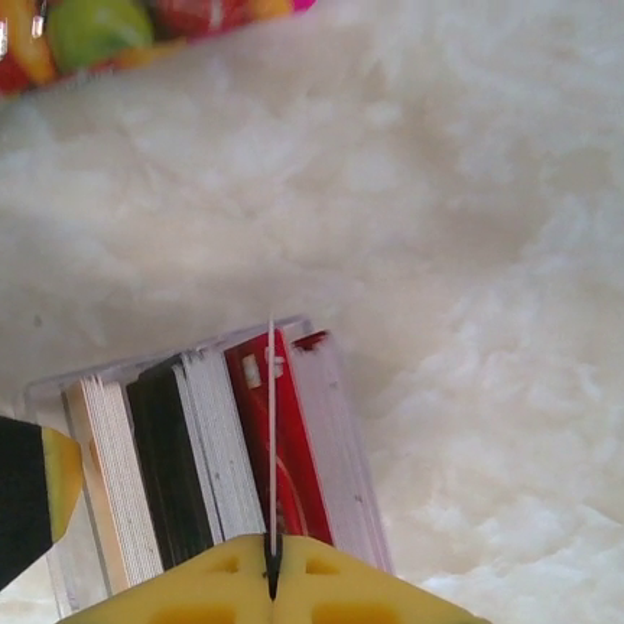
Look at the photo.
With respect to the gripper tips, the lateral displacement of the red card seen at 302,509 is 0.4 in to the right.
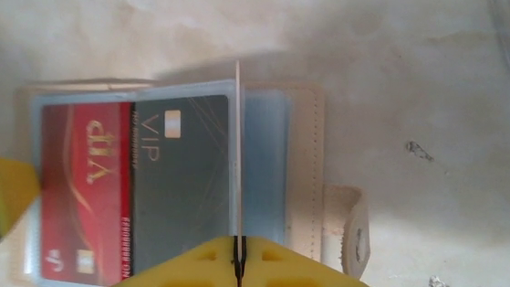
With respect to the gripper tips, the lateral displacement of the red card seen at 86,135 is 2.9 in to the left.
